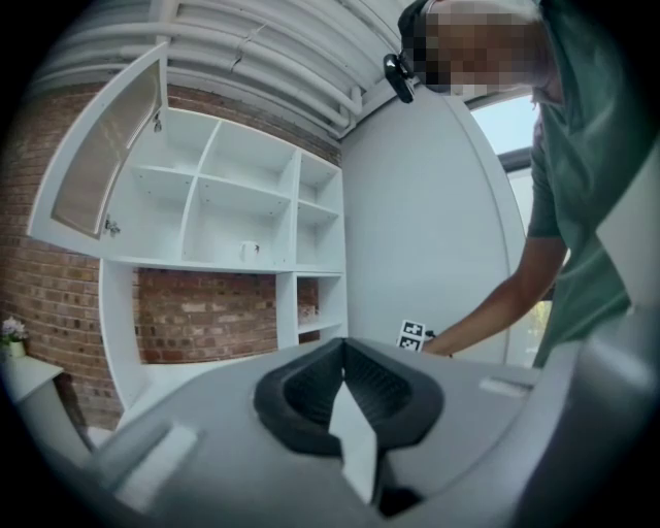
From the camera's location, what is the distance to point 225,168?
0.674 meters

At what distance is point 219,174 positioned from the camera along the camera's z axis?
649 mm

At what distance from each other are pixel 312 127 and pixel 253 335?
1.698 meters

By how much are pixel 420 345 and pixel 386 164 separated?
3.803 feet

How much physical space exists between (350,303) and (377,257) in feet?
1.450

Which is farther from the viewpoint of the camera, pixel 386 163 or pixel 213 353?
pixel 386 163

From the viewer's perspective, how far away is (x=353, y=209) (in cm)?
126.0

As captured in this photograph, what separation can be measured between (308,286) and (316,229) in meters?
0.380

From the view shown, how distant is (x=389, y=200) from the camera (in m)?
0.998

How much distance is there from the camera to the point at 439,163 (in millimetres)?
726

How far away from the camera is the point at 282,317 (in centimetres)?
69.1

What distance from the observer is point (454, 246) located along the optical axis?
0.683 metres

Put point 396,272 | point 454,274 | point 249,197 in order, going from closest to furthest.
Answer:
1. point 249,197
2. point 454,274
3. point 396,272

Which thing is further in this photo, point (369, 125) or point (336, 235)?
point (369, 125)

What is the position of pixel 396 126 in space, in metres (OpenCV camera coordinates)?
(0.451, -1.038, 0.936)

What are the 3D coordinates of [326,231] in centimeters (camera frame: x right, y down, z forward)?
(-6.6, -18.0, 92.1)

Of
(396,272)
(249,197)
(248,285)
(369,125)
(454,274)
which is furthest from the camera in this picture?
(369,125)

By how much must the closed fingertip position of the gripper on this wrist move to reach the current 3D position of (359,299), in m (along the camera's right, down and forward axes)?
(0.157, 0.233, 1.044)

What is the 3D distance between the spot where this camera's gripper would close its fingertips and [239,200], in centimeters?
75.3

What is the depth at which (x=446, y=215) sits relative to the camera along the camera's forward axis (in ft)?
2.350

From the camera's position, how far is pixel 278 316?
2.347ft

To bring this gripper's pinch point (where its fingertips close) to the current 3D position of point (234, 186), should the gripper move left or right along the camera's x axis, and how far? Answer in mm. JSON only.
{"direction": "left", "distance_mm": 412}

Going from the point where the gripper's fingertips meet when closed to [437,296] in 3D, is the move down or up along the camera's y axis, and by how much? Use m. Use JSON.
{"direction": "down", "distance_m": 0.130}

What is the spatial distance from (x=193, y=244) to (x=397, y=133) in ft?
4.731

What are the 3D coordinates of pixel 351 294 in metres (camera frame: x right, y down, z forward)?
(0.109, 0.261, 1.224)

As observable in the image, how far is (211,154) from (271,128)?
698mm

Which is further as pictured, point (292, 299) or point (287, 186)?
point (287, 186)
